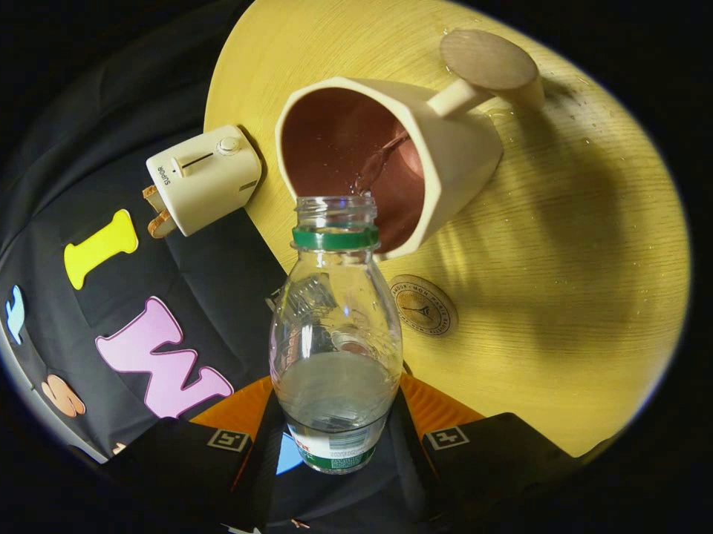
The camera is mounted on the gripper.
How far is the point at column 184, row 280 from me, looking through this camera? [inches] Answer in a sentence. -> The point at column 184, row 280 has a depth from the camera of 20.4 inches.
Is the point at column 491, row 284 more in the foreground than the point at column 195, row 279? True or false? -> True
closer one? the point at column 273, row 139 / the point at column 510, row 418
Answer in a sentence. -> Weighing the point at column 273, row 139 against the point at column 510, row 418 for camera distance, the nearer is the point at column 510, row 418.
At what distance from the camera does the point at column 300, row 357 appear? [inches] Answer in a sentence. -> The photo places the point at column 300, row 357 at a depth of 3.4 inches.
